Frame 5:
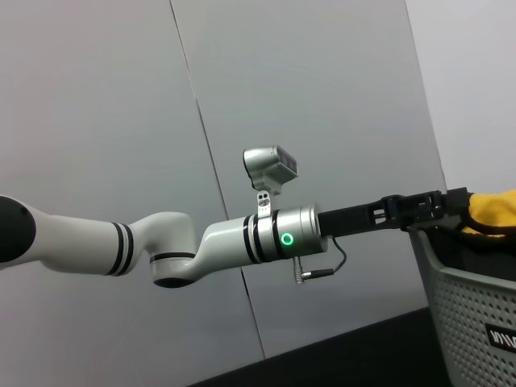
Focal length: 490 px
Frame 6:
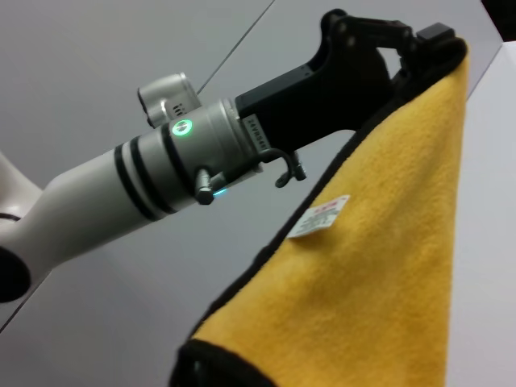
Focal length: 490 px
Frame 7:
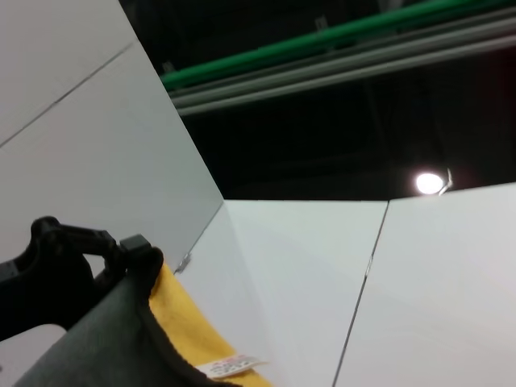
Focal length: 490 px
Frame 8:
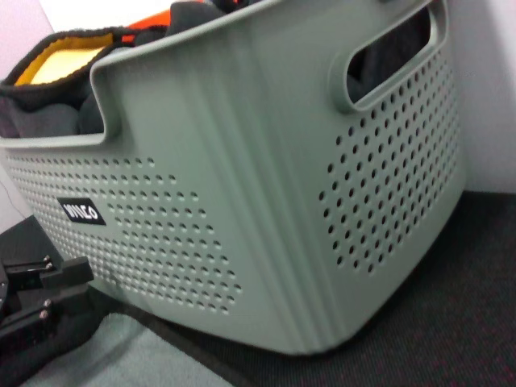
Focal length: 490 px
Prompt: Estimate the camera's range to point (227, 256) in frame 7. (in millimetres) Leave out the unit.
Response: 967

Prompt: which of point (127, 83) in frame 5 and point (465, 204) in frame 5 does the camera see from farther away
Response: point (127, 83) in frame 5

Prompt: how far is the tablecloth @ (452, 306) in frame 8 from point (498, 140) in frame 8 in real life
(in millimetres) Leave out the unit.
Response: 172

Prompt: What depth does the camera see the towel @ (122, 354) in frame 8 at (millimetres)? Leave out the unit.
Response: 419

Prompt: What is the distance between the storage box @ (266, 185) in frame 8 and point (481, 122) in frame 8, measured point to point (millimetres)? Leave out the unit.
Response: 257

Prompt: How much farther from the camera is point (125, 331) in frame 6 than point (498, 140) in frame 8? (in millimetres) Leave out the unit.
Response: 202

